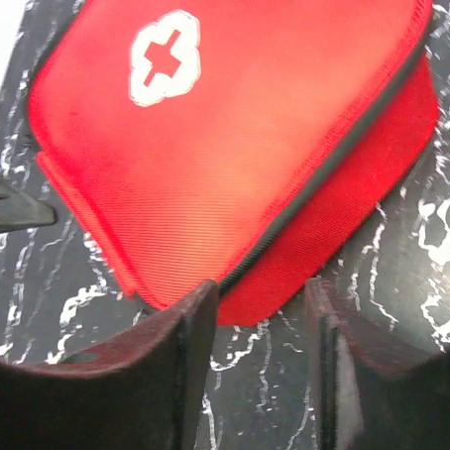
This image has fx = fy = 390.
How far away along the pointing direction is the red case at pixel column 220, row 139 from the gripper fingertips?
Roughly 9.4 centimetres ahead of the tips.
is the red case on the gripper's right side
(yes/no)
no
